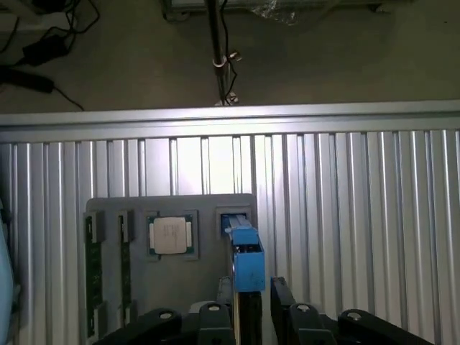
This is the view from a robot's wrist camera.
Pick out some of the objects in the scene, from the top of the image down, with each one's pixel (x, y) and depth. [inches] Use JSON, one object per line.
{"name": "black power adapter", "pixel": [47, 49], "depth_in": 46.3}
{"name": "metal pole", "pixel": [219, 62], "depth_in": 20.4}
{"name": "light blue object", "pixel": [249, 254], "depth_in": 7.3}
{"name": "gray plastic board", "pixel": [177, 282], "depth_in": 13.1}

